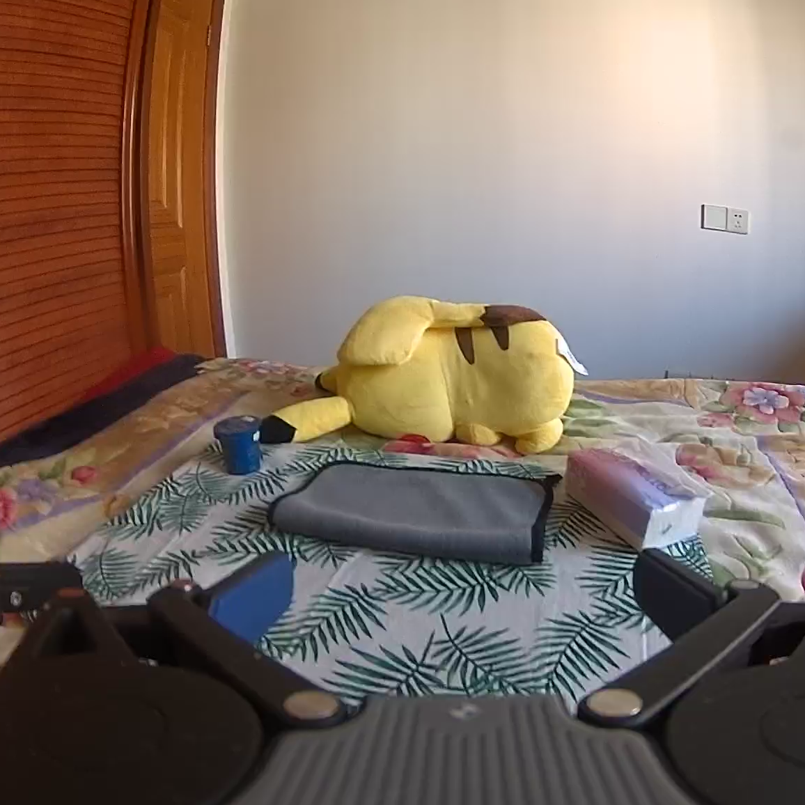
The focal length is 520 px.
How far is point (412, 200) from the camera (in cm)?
171.5
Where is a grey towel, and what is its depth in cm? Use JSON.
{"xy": [414, 511], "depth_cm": 57.3}
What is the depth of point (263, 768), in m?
0.04
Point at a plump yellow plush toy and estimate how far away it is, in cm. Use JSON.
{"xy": [437, 370], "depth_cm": 80.6}
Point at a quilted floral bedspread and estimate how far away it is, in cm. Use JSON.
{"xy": [372, 621], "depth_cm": 41.7}
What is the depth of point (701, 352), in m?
1.69
